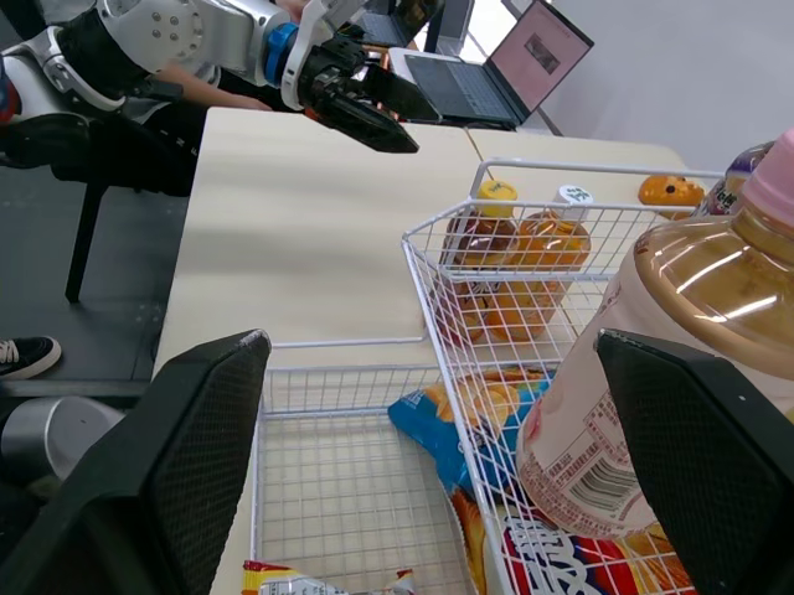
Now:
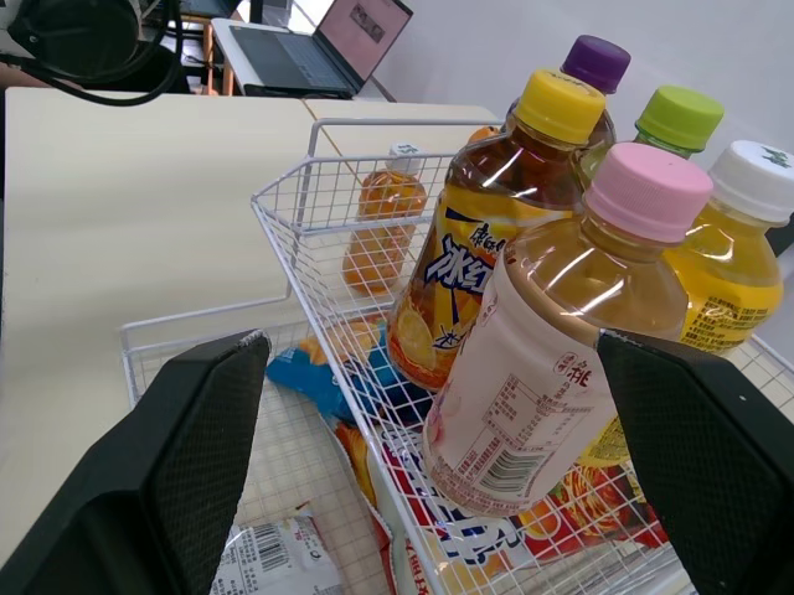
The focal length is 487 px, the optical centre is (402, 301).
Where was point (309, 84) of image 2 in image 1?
[474, 113]
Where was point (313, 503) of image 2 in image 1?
[415, 572]
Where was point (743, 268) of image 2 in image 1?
out of view
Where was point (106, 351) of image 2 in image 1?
hidden
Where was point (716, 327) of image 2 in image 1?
out of view
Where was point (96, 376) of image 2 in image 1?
hidden
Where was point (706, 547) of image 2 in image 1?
on the gripper
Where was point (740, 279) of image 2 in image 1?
out of view
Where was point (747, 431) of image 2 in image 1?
on the gripper
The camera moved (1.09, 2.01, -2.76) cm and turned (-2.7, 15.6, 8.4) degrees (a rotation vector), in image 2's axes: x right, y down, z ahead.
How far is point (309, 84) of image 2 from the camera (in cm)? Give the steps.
In image 1: (474, 113)
Lens distortion: small
Without the rotation = (474, 113) rotated by (2.7, -15.6, -8.4) degrees = (310, 86)
Disparity in y = 86 - 84 = 2 px, too small to triangulate
Estimated depth ≈ 110.5 cm
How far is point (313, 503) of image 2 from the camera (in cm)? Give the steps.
In image 1: (415, 572)
Lens distortion: small
Without the rotation = (415, 572) rotated by (2.7, -15.6, -8.4) degrees = (320, 552)
Disparity in y = 552 - 503 = 49 px
Pixels from centre = 552 - 301 = 251 px
Depth = (focal length × move down - pixels from centre × move ahead) / disparity = (487 × 2.01 - 251 × (-2.76)) / 49 = (978.87 - (-692.76)) / 49 = 1671.63 / 49 = 34.1 cm
